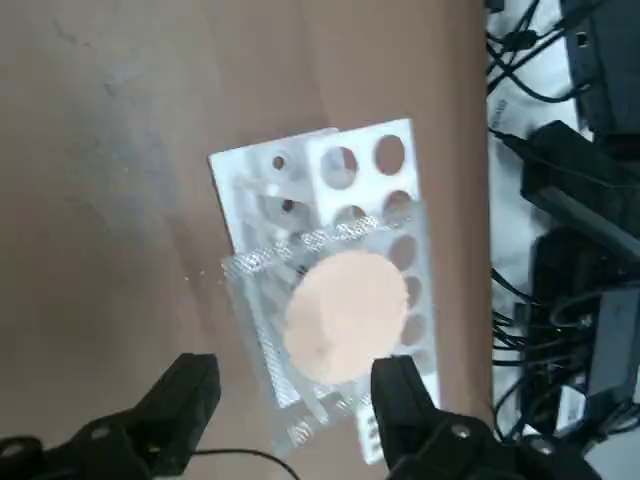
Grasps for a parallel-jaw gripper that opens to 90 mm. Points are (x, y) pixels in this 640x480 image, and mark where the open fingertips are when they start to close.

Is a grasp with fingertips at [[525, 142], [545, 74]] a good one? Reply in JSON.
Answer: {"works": false, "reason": "off_balance"}

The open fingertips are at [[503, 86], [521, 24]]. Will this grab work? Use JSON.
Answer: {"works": true}

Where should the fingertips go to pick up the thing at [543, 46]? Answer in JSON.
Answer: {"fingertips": [[527, 99], [549, 24]]}

